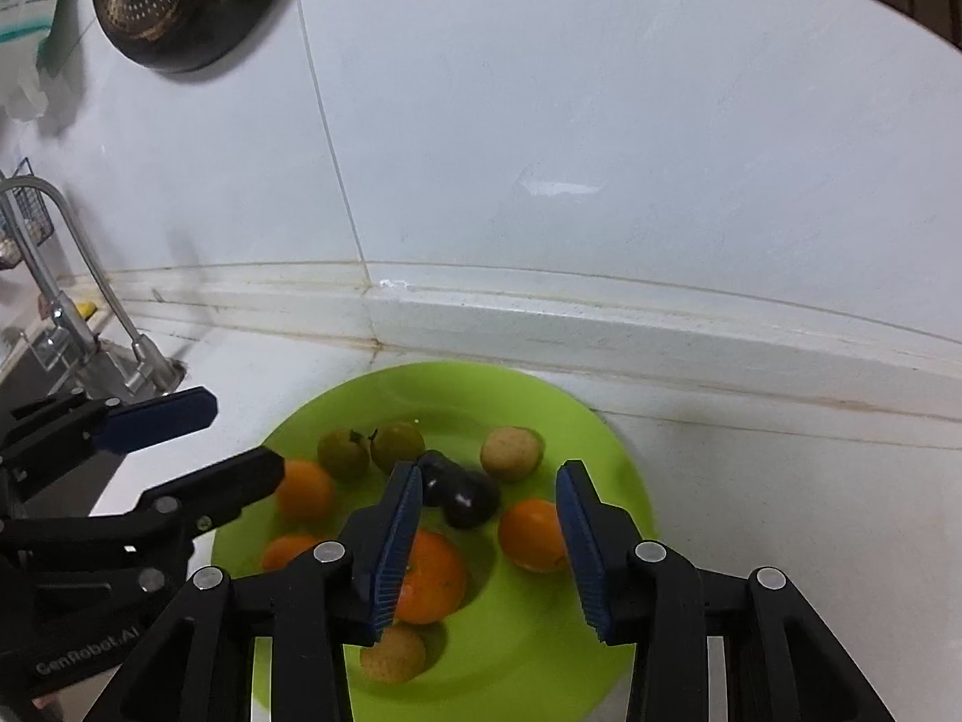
If the faucet at pixel (154, 368) were shoved to the right across the picture, would it head toward the middle or the edge?
a) the edge
b) the middle
-> b)
Using a camera frame where z increases straight out from the lens, is the z value of the faucet at pixel (154, 368) larger than that of the dark fruit at pixel (473, 498)?
a) no
b) yes
-> b)
Were this image turned on its side clockwise, would the faucet at pixel (154, 368) be shown above or below the dark fruit at pixel (473, 498)?
a) above
b) below
-> a)
